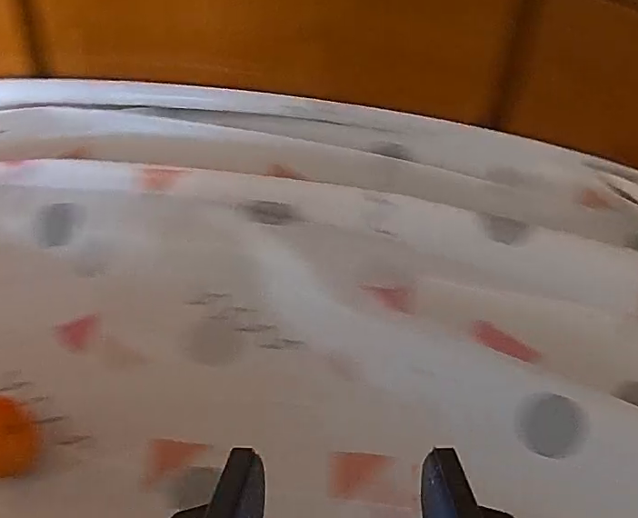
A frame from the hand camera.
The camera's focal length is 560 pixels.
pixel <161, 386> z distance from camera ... 26.6 centimetres
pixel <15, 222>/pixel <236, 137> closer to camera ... Pixel <15, 222>
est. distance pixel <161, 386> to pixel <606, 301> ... 25.1 centimetres
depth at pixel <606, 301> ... 29.4 centimetres
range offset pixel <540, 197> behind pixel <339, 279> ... 7.8 centimetres
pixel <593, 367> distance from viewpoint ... 27.8 centimetres
